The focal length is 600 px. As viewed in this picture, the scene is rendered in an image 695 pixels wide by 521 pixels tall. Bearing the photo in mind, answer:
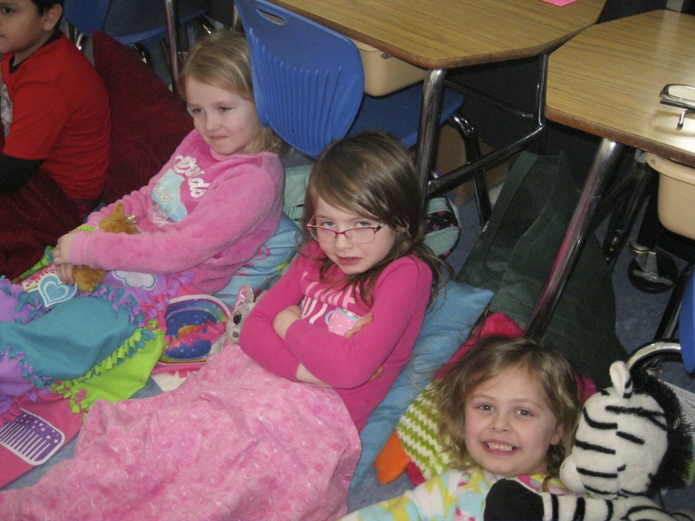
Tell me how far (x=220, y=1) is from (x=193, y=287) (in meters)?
1.81

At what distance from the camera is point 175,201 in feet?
5.48

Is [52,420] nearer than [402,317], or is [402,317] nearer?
[402,317]

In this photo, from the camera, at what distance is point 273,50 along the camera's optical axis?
147 cm

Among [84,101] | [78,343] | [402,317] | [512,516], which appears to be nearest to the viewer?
[512,516]

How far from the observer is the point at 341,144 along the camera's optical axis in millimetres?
1311

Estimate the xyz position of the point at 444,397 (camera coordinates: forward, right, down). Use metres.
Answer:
(1.36, 0.22, 0.31)

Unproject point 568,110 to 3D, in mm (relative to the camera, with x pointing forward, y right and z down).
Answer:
(1048, 383, -261)

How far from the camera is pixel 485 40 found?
134cm

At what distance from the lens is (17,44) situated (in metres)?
1.79

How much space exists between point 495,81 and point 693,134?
123cm

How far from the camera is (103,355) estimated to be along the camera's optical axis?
1.54 meters

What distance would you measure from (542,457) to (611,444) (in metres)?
0.20

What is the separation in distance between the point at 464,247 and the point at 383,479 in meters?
0.94

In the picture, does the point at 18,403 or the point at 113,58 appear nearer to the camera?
the point at 18,403

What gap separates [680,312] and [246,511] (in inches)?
36.5

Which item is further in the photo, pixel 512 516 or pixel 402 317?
pixel 402 317

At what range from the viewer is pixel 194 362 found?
166 centimetres

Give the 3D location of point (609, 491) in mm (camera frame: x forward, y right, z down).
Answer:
(1032, 447, 395)

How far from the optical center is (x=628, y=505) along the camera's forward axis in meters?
1.01

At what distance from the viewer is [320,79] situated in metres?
1.43

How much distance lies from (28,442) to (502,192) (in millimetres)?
1383

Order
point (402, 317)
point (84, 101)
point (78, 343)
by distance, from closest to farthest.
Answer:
point (402, 317)
point (78, 343)
point (84, 101)
